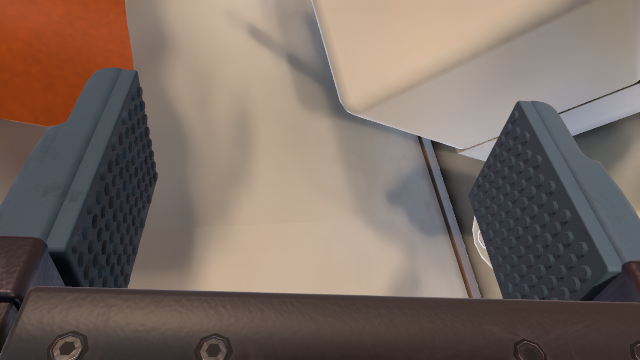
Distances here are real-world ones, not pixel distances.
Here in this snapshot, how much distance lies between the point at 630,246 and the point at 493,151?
4.8cm

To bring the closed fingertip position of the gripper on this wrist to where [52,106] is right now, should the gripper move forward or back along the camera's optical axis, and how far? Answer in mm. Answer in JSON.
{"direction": "forward", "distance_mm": 100}

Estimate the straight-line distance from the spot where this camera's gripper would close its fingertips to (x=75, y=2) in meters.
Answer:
0.204

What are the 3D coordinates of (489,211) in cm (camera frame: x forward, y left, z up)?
(13.5, -4.8, -0.9)

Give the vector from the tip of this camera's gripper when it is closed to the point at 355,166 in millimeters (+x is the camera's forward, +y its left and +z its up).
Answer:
(552, -50, 9)

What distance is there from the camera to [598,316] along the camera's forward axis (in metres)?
0.071

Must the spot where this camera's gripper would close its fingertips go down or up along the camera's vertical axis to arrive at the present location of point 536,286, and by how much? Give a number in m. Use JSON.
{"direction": "down", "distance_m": 0.036}

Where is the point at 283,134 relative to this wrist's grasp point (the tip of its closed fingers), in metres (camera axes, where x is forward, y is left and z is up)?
(0.432, 0.045, 0.043)

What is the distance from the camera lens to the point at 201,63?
487mm

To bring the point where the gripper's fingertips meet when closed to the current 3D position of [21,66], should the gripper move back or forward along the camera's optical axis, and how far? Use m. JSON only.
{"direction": "forward", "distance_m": 0.089}

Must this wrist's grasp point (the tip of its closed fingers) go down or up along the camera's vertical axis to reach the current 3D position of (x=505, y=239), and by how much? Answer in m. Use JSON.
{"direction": "down", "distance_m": 0.027}

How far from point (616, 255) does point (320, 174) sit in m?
0.513

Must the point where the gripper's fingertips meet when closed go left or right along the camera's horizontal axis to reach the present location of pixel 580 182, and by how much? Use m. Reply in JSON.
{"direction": "right", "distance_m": 0.054}

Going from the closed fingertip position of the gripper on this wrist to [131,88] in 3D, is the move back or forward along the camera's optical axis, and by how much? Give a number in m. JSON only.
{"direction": "back", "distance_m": 0.023}

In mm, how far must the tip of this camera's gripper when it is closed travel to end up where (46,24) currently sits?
188

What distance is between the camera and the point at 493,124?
1.996 feet

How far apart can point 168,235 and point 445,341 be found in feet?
1.138

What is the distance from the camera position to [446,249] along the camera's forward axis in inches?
33.71

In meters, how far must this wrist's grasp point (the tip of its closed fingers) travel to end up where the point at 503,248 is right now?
0.055

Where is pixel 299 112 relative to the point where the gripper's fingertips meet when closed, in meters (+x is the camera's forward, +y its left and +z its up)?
(0.478, 0.028, 0.076)
